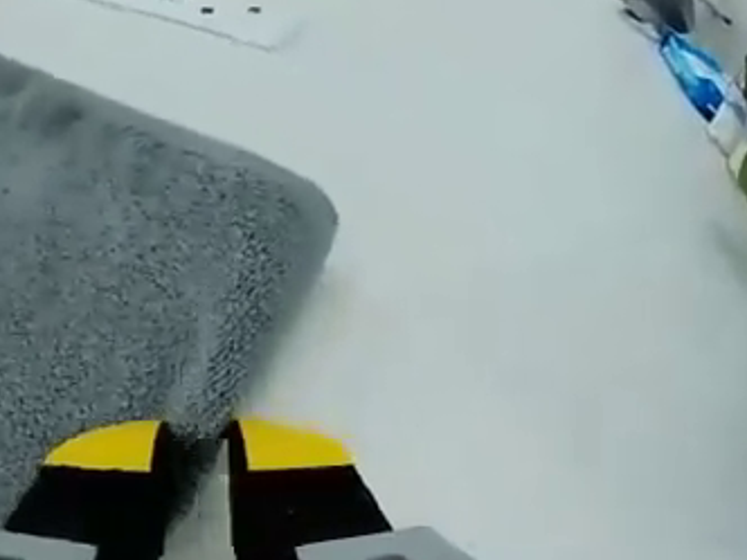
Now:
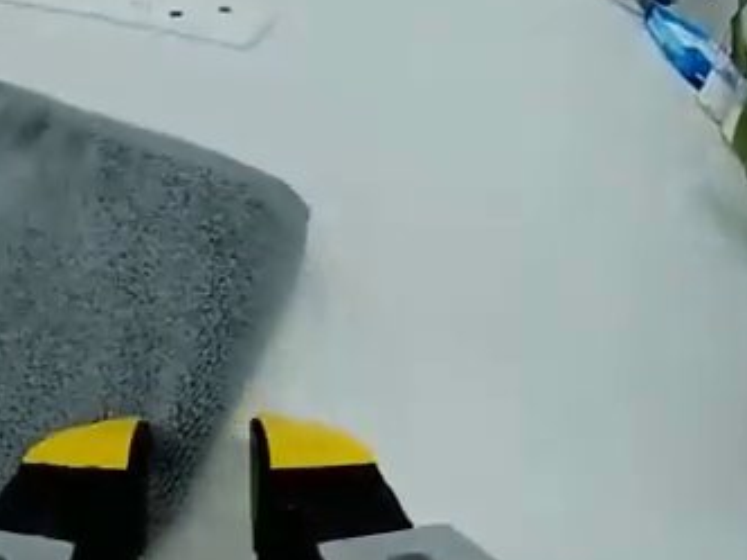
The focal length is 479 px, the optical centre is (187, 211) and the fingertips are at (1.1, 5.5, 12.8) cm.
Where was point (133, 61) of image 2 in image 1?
[164, 56]
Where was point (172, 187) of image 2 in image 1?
[207, 184]
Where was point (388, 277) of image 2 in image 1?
[406, 283]
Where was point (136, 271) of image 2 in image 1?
[165, 265]
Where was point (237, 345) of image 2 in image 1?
[260, 338]
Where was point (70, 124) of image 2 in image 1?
[103, 116]
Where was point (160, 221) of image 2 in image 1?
[193, 217]
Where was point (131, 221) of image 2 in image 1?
[163, 216]
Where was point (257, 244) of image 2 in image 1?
[288, 242]
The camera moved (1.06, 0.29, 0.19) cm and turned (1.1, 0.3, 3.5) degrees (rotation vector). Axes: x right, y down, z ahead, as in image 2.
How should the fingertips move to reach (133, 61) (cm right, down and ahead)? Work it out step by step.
In image 1: (164, 56)
Lens distortion: small
Corrected for the turn = (164, 56) rotated by (-1.1, -0.3, -3.5) degrees = (153, 68)
Disparity in x = 153 - 133 = 20 px
Pixels from centre = 153 - 187 = -34 px
Depth = (focal length * move right - pixels from centre * move ahead) / disparity = (479 * 1.06 - (-34) * 0.19) / 20 = (507.74 - (-6.46)) / 20 = 514.2 / 20 = 25.7 cm
Right of the camera: about -3.0 cm
Down from the camera: about -8.4 cm
Offset = (right, down, depth) - fingertips = (-3.0, -8.4, 25.7) - (1.1, 5.5, 12.8) = (-4.1, -13.9, 12.9) cm
Would the fingertips close on that exact spot? no
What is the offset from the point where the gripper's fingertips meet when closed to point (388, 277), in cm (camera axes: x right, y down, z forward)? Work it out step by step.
In image 1: (406, 283)
Lens distortion: too large to triangulate
Depth: about 16.5 cm
Right of the camera: about 7.4 cm
Down from the camera: about 2.4 cm
Offset = (right, down, depth) - fingertips = (7.4, 2.4, 16.5) - (1.1, 5.5, 12.8) = (6.3, -3.1, 3.7) cm
Would the fingertips close on that exact spot? no
